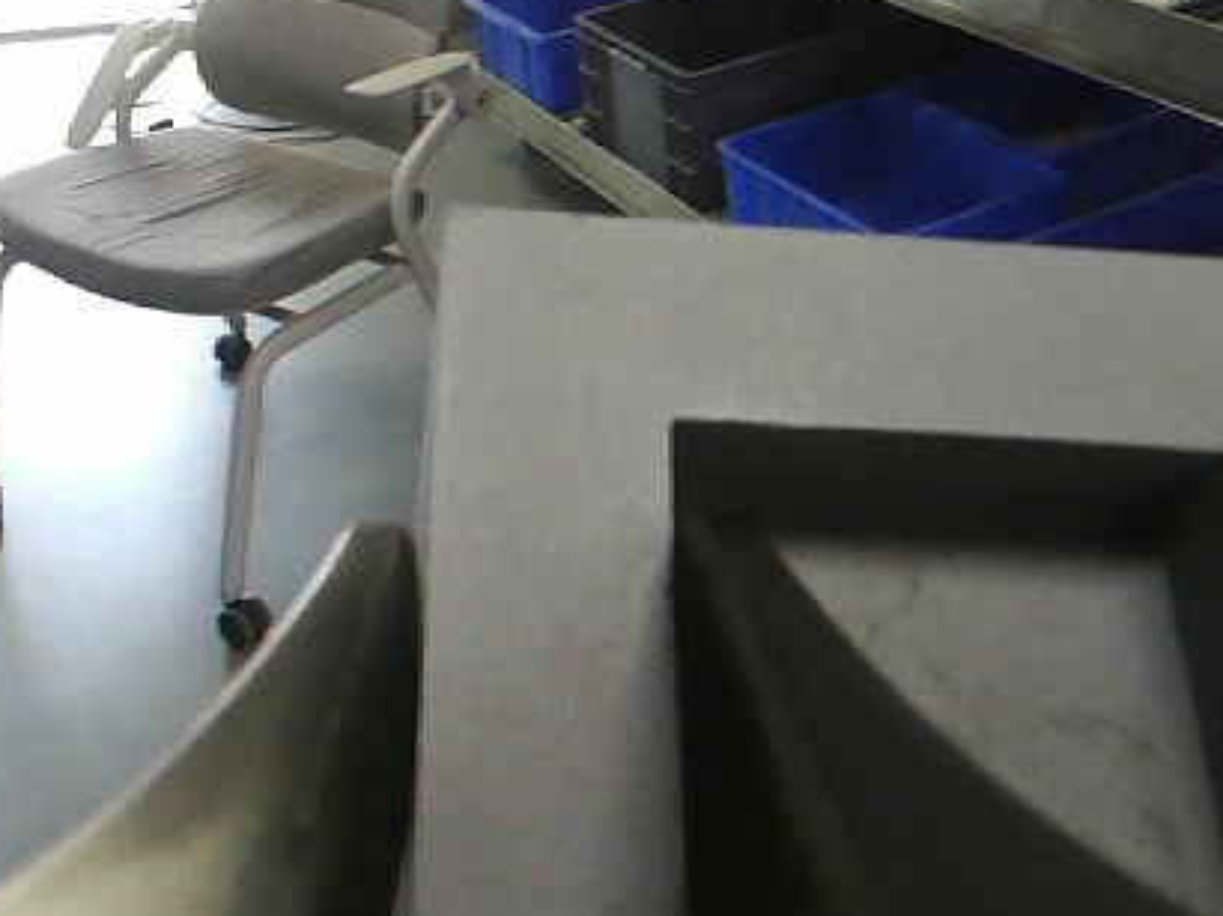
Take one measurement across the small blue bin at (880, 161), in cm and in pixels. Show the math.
Actual size ≈ 47.8 cm
Endpoints: (719, 152), (1053, 171)
Size in the image = √((1053 - 719)² + (171 - 152)²) = 335 px
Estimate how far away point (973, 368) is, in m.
0.131
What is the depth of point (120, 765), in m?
1.574
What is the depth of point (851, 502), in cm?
13.4
